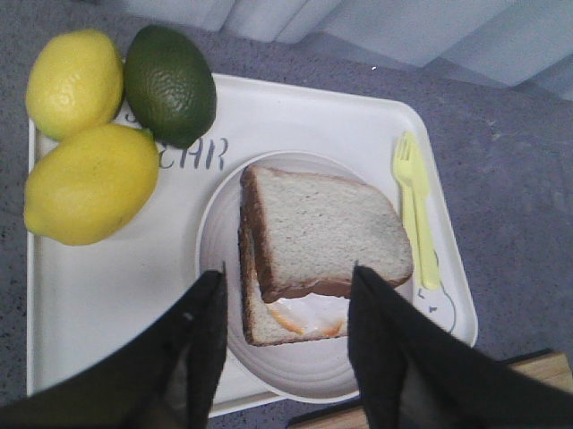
Along the camera's viewing axis, pixel [330, 54] is 19.4 inches out.
The distance of pixel [347, 375] from pixel [5, 264] is about 9.9 inches.
Pixel [449, 267] is farther from the camera than pixel [55, 355] by 7.1 inches.
The camera depth at pixel [170, 125] is 11.9 inches.
From the camera's viewpoint, the farther of pixel [5, 264] and pixel [347, 375] is pixel [347, 375].
The z-distance from the camera to pixel [219, 20] is 15.8 inches.
Taking depth into account, pixel [330, 54] and pixel [219, 20] are 5.6 inches apart.
